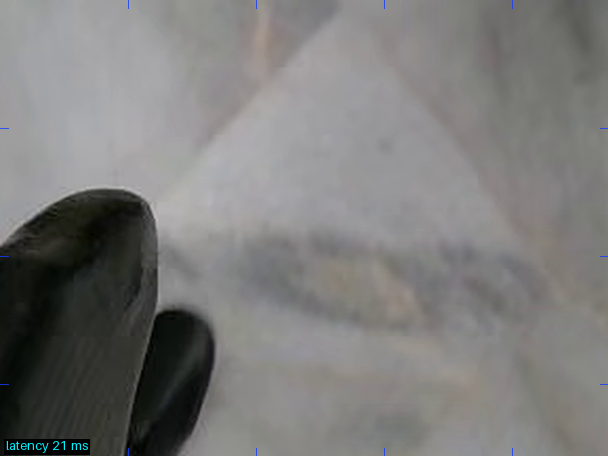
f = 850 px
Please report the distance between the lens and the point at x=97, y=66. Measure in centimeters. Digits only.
85.4
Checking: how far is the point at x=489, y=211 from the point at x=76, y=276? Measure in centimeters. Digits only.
71.1
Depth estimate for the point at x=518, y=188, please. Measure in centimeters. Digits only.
76.4
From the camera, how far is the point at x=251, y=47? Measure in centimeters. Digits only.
83.5
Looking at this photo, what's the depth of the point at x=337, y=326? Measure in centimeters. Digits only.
74.8
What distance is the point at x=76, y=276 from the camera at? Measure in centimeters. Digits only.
7.5
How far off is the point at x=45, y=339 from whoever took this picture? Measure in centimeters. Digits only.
6.9
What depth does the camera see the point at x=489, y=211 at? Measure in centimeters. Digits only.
76.2
